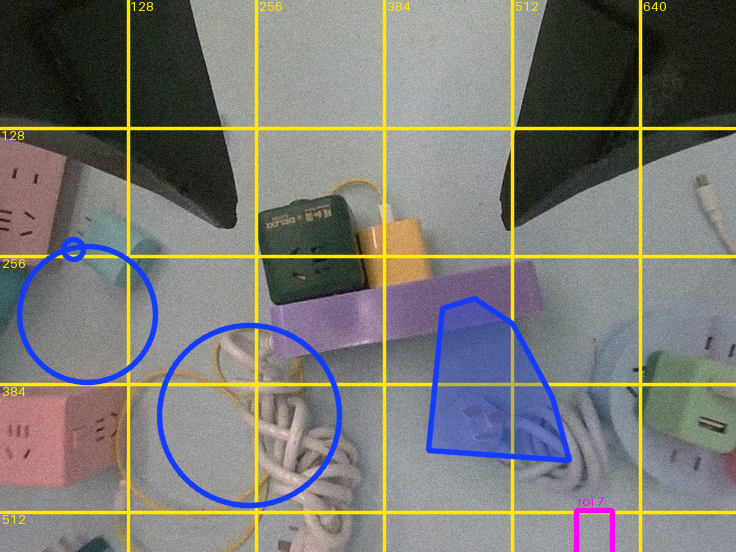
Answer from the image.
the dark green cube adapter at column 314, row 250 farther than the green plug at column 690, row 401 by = 6 cm.
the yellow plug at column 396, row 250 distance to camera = 28 cm.
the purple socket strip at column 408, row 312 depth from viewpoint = 26 cm.
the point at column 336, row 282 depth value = 26 cm.
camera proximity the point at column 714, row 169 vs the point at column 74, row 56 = The point at column 74, row 56.
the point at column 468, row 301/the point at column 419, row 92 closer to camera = The point at column 468, row 301.
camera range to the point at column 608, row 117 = 8 cm.
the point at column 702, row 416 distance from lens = 20 cm.
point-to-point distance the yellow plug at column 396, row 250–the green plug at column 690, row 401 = 17 cm.
